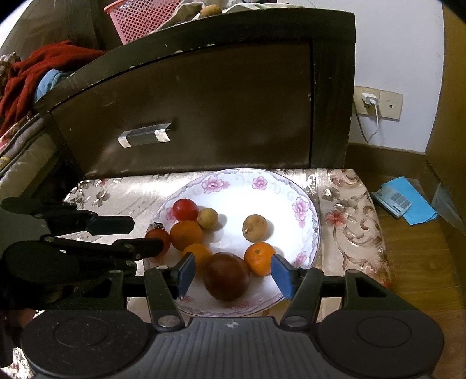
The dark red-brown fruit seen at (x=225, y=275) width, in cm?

I'd say 3.9 cm.

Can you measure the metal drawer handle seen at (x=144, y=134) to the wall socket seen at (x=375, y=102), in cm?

It comes to 58.3 cm.

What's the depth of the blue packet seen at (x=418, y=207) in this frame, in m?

That's 0.517 m.

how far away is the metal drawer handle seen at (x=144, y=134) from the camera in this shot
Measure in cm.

I'd say 26.9 cm.

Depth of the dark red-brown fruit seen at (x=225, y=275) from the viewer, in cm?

I'd estimate 16.5 cm.

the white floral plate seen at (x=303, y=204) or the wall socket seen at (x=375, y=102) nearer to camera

The white floral plate.

